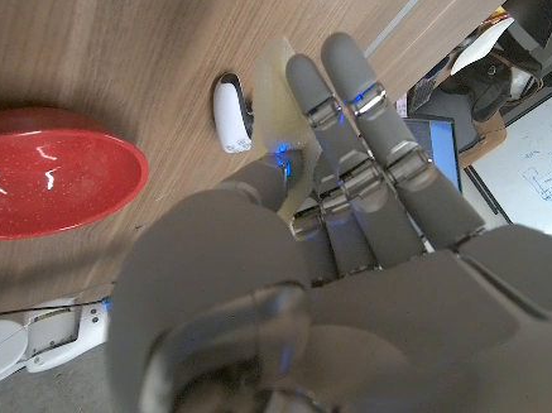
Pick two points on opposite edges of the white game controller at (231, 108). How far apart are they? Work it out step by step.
Actual size ≈ 9.0 cm
Opposite edges: (226, 73), (238, 151)
Size in pixels = √((238 - 226)² + (151 - 73)²) = 79 px
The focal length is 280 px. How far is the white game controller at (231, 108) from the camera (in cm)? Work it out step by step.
Depth = focal length × actual size / size in pixels = 280 × 9.0 / 79 = 31.9 cm
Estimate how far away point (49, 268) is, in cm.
48.7
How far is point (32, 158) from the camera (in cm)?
27.9
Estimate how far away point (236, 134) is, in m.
0.35
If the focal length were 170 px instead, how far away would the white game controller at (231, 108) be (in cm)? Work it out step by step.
Depth = focal length × actual size / size in pixels = 170 × 9.0 / 79 = 19.4 cm
